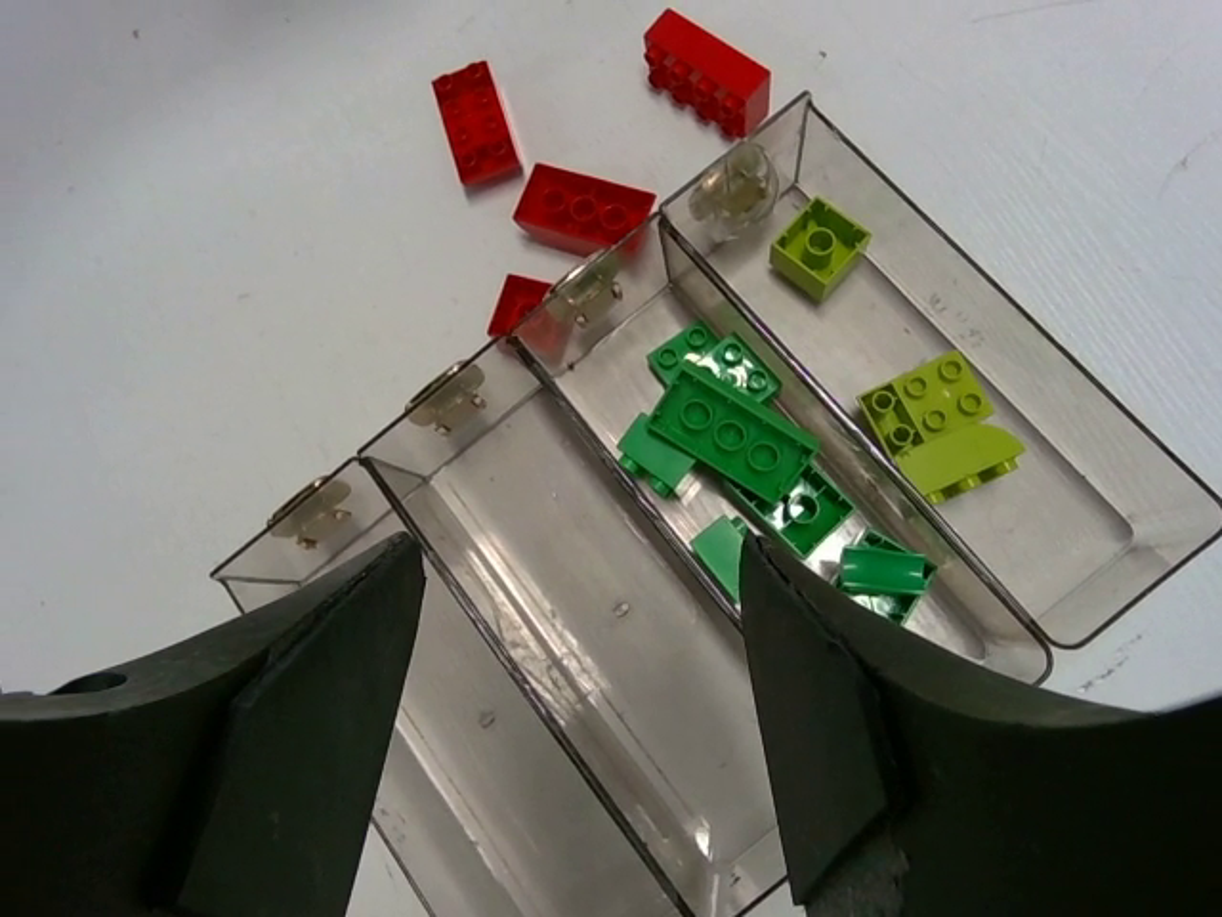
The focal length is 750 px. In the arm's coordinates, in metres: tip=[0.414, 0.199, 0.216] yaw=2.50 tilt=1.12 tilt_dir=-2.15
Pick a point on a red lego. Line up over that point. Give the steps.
Red lego: at (707, 75)
Where the gripper would land: (656, 605)
Error right in the picture ~ 0.029 m
Error up in the picture ~ 0.245 m
Picture right, in the arm's axes = (cos(yaw), sin(yaw)) = (cos(2.50), sin(2.50)) = (-0.801, 0.598)
Picture up, in the arm's axes = (-sin(yaw), cos(yaw)) = (-0.598, -0.801)
Move = error right * picture right + error up * picture up = 0.029 * (-0.801, 0.598) + 0.245 * (-0.598, -0.801) = (-0.170, -0.179) m
New position = tip + move = (0.414, 0.199) + (-0.170, -0.179) = (0.244, 0.020) m
Distance to move = sqrt((-0.170)**2 + (-0.179)**2) = 0.247 m
Lined up before the move (within 0.02 m)? 0.247 >= 0.02, so no
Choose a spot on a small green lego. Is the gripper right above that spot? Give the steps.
Small green lego: at (816, 249)
Where the gripper would land: (656, 605)
Error right in the picture ~ 0.077 m
Error up in the picture ~ 0.162 m
Picture right, in the arm's axes = (cos(yaw), sin(yaw)) = (cos(2.50), sin(2.50)) = (-0.801, 0.598)
Picture up, in the arm's axes = (-sin(yaw), cos(yaw)) = (-0.598, -0.801)
Move = error right * picture right + error up * picture up = 0.077 * (-0.801, 0.598) + 0.162 * (-0.598, -0.801) = (-0.159, -0.084) m
New position = tip + move = (0.414, 0.199) + (-0.159, -0.084) = (0.255, 0.115) m
Distance to move = sqrt((-0.159)**2 + (-0.084)**2) = 0.180 m
Lined up (within 0.02 m)? 0.180 >= 0.02, so no
